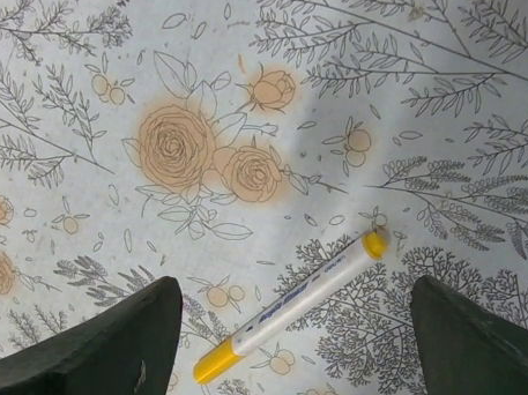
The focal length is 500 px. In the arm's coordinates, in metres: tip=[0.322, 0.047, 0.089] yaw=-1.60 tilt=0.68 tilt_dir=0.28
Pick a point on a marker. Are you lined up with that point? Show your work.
Marker: pixel (342, 268)
Going straight down, the gripper lands at: (342, 221)
Error right in the image ≈ 0.002 m
Error up in the image ≈ -0.019 m
Image right, in the arm's axes = (cos(yaw), sin(yaw)) = (cos(-1.60), sin(-1.60)) = (-0.029, -1.000)
Image up, in the arm's axes = (-sin(yaw), cos(yaw)) = (1.000, -0.029)
Move = error right × image right + error up × image up = 0.002 × (-0.029, -1.000) + (-0.019) × (1.000, -0.029) = (-0.019, -0.001) m
Target = tip + move = (0.322, 0.047) + (-0.019, -0.001) = (0.303, 0.046) m
Length of the move = √((-0.019)² + (-0.001)²) = 0.019 m
Lined up (within 0.02 m)? 0.019 < 0.02, so yes
